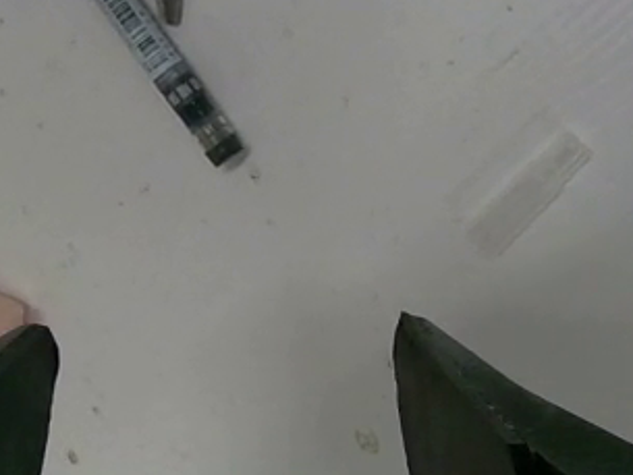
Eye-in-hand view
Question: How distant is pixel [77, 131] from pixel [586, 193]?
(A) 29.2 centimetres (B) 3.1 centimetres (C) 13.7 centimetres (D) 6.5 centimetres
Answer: C

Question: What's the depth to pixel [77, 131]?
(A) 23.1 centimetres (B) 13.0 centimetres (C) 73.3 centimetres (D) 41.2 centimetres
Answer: A

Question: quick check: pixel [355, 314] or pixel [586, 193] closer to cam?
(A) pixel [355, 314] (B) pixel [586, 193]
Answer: B

